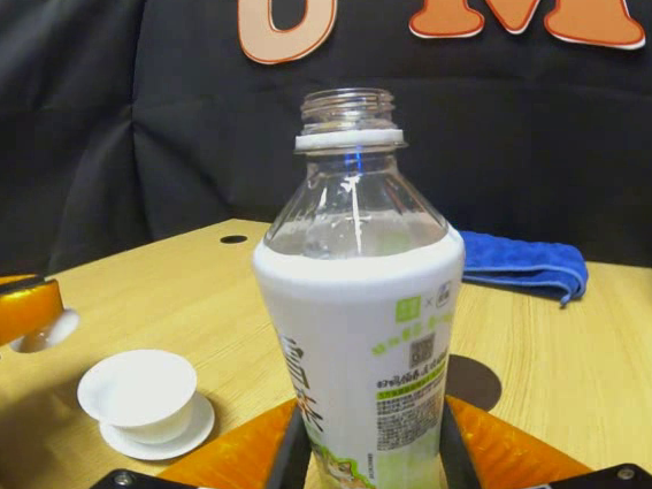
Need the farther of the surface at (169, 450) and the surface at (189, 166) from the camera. the surface at (189, 166)
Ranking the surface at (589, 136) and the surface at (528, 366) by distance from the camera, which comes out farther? the surface at (589, 136)
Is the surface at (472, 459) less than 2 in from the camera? no
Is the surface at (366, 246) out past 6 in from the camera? no
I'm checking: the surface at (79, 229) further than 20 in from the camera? yes
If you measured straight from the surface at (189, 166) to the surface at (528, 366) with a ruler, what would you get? 33.8 in
